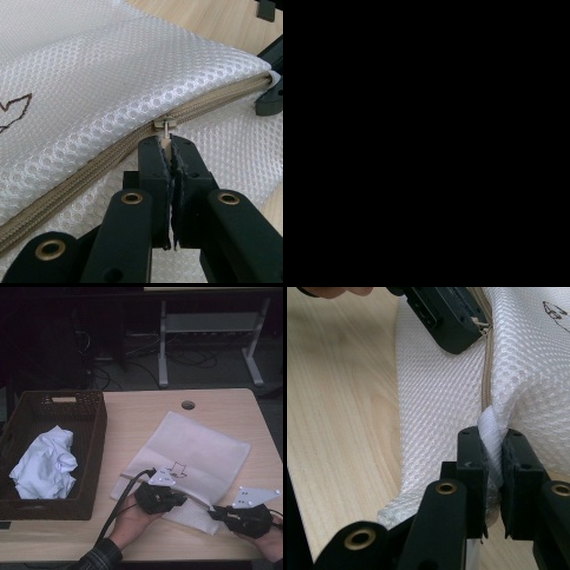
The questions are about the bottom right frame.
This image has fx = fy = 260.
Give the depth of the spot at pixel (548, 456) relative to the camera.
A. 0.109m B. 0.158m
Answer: A
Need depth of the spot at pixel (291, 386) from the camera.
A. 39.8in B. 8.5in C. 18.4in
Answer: B
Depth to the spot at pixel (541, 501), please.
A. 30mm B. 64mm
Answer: B
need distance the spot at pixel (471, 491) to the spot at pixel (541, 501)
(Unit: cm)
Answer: 1.9cm
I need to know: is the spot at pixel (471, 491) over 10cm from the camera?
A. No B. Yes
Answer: A
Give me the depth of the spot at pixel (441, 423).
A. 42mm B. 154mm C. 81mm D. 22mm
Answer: B
